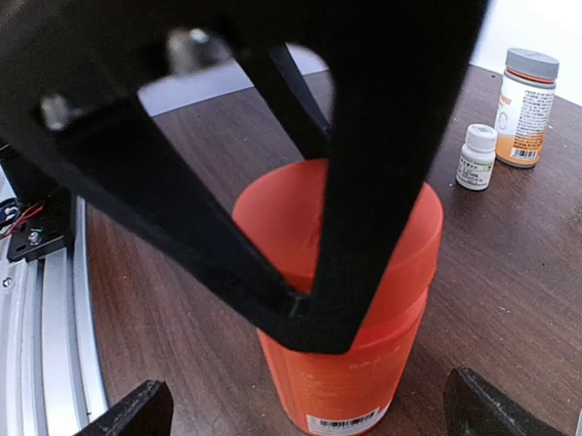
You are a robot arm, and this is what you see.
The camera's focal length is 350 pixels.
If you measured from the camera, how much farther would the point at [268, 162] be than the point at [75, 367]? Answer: 16.1 centimetres
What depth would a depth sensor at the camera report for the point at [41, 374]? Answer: 15.7 centimetres
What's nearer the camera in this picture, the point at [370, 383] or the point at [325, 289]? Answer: the point at [325, 289]
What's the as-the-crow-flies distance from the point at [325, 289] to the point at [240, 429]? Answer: 12.5 centimetres
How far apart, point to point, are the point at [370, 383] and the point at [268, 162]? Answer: 25.6 centimetres
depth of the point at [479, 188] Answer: 26.0 centimetres
